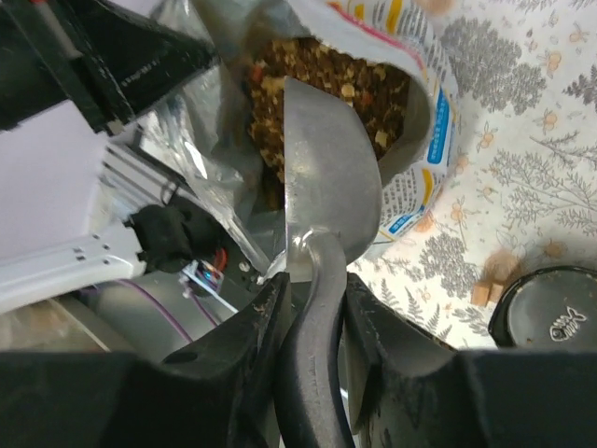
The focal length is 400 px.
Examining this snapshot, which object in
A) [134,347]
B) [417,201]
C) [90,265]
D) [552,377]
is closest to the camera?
[552,377]

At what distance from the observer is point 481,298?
1.427ft

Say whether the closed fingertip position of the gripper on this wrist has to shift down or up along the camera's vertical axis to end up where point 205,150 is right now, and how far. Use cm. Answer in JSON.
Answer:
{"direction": "up", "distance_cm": 7.3}

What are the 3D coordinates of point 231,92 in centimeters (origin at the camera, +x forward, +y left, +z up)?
(34.7, 5.6, 11.2)

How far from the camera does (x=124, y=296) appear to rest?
0.789 m

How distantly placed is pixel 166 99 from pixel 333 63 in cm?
15.8

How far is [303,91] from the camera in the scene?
0.165 m

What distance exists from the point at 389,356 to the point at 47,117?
2.546ft

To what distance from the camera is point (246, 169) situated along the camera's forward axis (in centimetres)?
34.6

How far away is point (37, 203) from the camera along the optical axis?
2.423ft

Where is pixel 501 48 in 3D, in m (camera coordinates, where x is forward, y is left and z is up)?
(0.418, -0.216, 0.188)

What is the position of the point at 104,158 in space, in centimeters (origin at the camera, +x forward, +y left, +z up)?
(80.0, 37.7, 12.8)

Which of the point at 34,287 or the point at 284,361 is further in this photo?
the point at 34,287

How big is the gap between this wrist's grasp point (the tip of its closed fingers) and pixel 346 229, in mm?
21

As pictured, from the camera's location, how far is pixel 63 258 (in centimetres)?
47.0

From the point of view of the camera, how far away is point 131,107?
0.876ft

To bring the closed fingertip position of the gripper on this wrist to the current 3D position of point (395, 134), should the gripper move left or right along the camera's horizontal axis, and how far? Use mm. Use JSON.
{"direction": "right", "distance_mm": 79}

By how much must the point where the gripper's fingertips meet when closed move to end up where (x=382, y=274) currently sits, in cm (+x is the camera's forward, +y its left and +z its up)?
(35.7, -10.1, -4.4)

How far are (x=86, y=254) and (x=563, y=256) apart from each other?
20.76 inches

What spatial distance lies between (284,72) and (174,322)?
0.496 metres

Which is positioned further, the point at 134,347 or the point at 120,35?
the point at 134,347

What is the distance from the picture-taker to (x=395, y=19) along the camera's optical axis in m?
0.310

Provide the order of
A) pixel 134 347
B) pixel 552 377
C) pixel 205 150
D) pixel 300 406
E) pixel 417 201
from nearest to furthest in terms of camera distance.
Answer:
pixel 552 377 < pixel 300 406 < pixel 205 150 < pixel 417 201 < pixel 134 347

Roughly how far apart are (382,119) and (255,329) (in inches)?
11.75

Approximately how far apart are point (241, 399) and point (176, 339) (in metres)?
0.706

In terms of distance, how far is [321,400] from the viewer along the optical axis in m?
0.088

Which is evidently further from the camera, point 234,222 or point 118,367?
point 234,222
